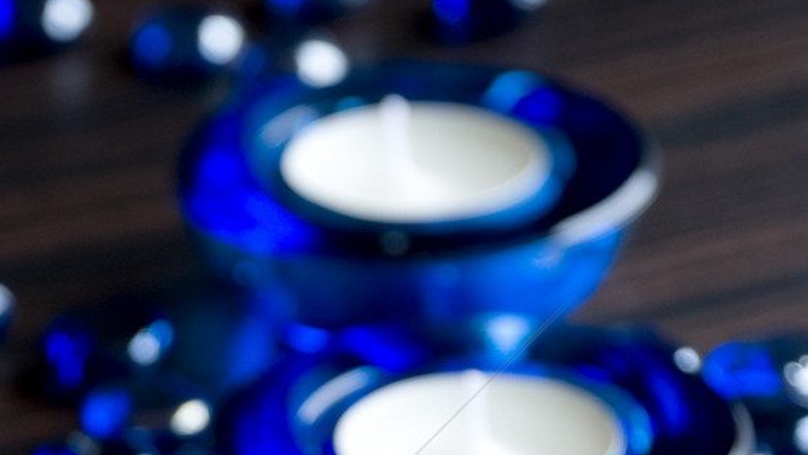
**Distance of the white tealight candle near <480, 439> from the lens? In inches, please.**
16.3

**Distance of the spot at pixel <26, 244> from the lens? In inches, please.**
19.9

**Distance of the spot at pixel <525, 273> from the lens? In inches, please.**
17.4

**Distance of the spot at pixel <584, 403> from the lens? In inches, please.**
16.7

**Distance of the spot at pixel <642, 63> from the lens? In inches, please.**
21.7

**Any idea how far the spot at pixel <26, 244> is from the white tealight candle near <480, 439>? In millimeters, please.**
119

